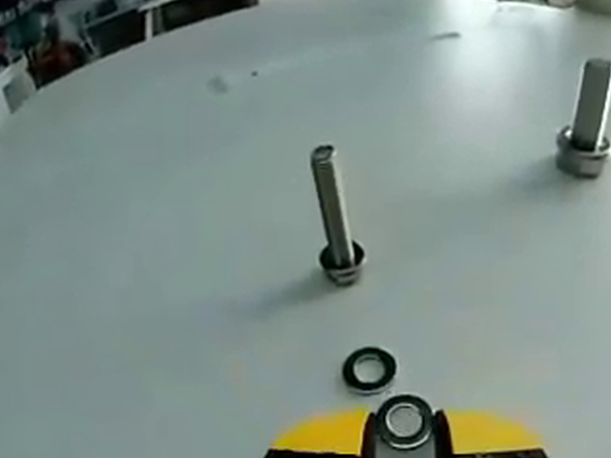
I need the actual distance from the point at (282, 176) to the point at (326, 139), not the on-screen one.
1.9 inches
Has the point at (417, 451) got more than 10 inches of space between it and the camera? Yes or no?
no
Is the point at (355, 305) more in the foreground than the point at (326, 139)? Yes or no?
yes
I want to know how far the point at (101, 195) is from the camera.
11.4 inches
Please report the distance between the lens and the point at (282, 176).
10.0 inches
Depth to the point at (234, 126), please.
13.1 inches
